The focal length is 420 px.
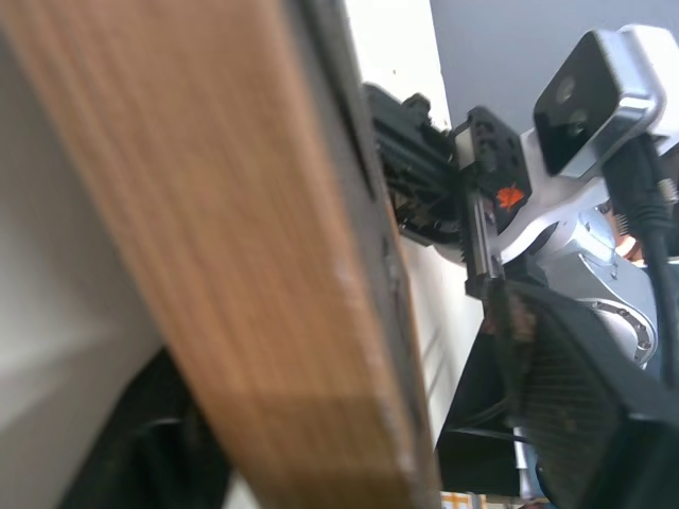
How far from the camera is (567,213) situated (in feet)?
0.56

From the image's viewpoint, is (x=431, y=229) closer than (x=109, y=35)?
No

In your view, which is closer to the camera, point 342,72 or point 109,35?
point 109,35

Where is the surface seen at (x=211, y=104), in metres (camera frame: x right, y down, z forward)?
(-0.016, -0.019, 0.052)

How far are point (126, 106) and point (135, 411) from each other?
43 millimetres

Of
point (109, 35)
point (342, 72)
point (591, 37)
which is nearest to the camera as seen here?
point (109, 35)

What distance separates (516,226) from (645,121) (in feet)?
0.20

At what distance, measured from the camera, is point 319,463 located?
0.06 metres

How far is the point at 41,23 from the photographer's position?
46mm

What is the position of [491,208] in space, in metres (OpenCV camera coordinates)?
(0.057, -0.018, 0.157)

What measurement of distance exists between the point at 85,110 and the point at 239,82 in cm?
2.0

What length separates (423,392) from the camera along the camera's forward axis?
0.07 m

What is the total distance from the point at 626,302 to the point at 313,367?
10.07 inches

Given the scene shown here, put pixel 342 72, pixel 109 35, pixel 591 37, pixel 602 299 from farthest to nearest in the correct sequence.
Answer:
1. pixel 602 299
2. pixel 591 37
3. pixel 342 72
4. pixel 109 35

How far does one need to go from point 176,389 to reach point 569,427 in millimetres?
63

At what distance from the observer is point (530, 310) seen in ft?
0.27

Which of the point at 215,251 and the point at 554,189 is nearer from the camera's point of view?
the point at 215,251

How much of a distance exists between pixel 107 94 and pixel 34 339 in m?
0.04

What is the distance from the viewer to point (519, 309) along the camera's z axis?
85 millimetres

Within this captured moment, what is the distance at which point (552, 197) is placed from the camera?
16.6cm

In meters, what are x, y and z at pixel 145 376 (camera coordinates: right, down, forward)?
(-0.031, 0.019, 0.066)

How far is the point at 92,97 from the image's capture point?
50 mm

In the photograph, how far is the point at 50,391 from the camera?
65 mm
